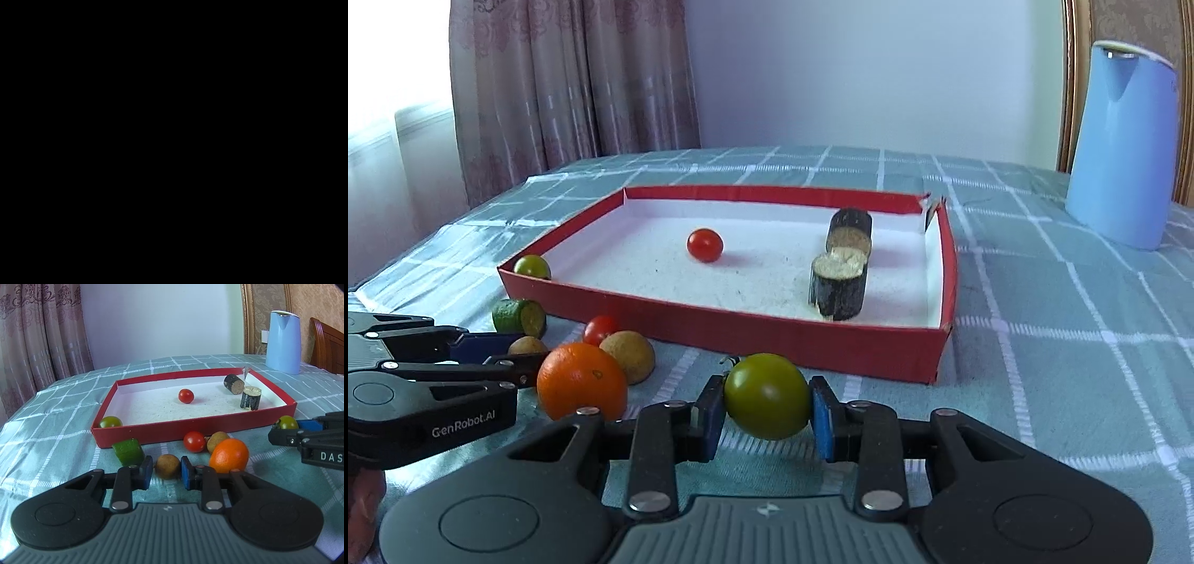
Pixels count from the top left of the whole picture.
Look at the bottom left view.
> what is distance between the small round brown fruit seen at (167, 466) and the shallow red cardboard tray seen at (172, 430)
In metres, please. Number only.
0.058
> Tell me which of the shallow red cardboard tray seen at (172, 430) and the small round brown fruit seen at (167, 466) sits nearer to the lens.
small round brown fruit
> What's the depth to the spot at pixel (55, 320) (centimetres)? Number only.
68.6
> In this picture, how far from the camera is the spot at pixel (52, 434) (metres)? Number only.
0.241
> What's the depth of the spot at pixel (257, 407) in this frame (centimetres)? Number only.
24.7
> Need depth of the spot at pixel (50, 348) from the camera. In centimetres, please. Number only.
74.2
